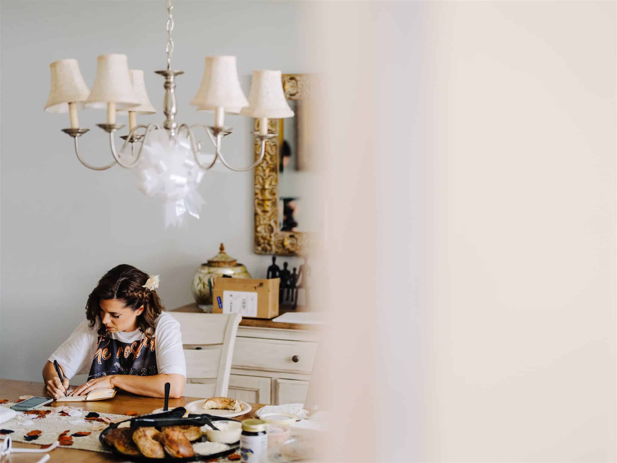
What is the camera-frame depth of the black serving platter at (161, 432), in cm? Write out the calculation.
Edge pixels: (99, 434), (239, 434)
True size across the view ≈ 30.7 cm
Apparent size = 239 - 99 = 140 px
Focal length ≈ 570 px
Distance = focal length × true size / apparent size = 570 × 30.7 / 140 = 125.0 cm
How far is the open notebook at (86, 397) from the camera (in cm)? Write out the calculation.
Edge pixels: (56, 400), (116, 392)
True size across the view ≈ 17.4 cm
Apparent size = √((116 - 56)² + (400 - 392)²) = 61 px
Distance = focal length × true size / apparent size = 570 × 17.4 / 61 = 162.6 cm
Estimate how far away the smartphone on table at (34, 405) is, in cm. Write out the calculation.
Edge pixels: (13, 410), (50, 398)
True size across the view ≈ 11.0 cm
Apparent size = √((50 - 13)² + (410 - 398)²) = 39 px
Distance = focal length × true size / apparent size = 570 × 11.0 / 39 = 160.8 cm
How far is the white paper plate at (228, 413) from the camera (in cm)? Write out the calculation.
Edge pixels: (184, 406), (251, 410)
True size across the view ≈ 18.0 cm
Apparent size = √((251 - 184)² + (410 - 406)²) = 67 px
Distance = focal length × true size / apparent size = 570 × 18.0 / 67 = 153.1 cm
